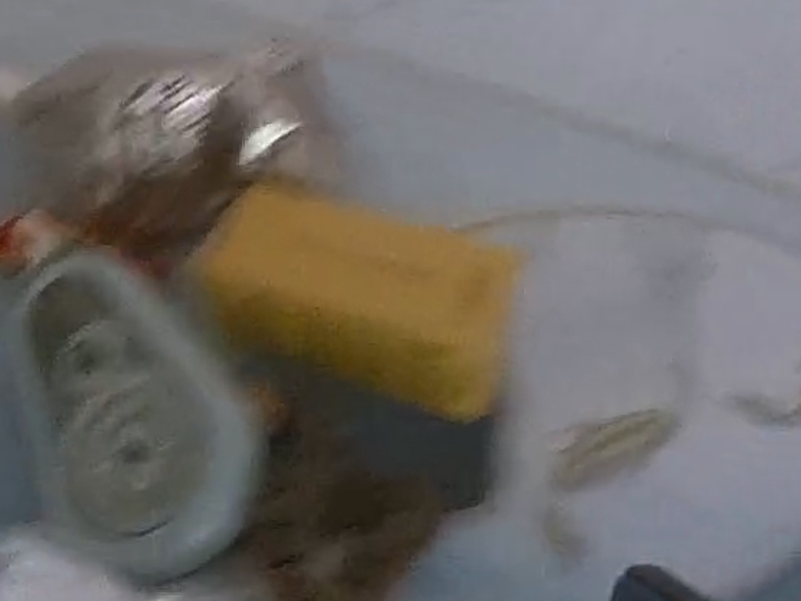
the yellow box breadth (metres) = 0.040
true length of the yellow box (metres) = 0.075
